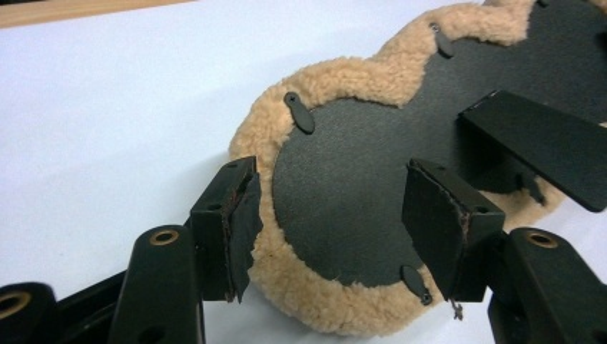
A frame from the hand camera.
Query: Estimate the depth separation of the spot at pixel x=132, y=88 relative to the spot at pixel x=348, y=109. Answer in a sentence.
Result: The distance from the camera to the spot at pixel x=132, y=88 exceeds that to the spot at pixel x=348, y=109 by 9.9 cm.
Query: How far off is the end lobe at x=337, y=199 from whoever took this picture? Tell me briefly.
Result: The end lobe at x=337, y=199 sits 13.4 cm from the camera.
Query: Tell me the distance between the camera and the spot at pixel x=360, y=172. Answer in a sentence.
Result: The z-distance from the camera to the spot at pixel x=360, y=172 is 13.7 cm.
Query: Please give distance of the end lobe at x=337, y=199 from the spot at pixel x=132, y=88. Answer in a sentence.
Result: In the real scene, the end lobe at x=337, y=199 and the spot at pixel x=132, y=88 are separated by 19.1 cm, point to point.
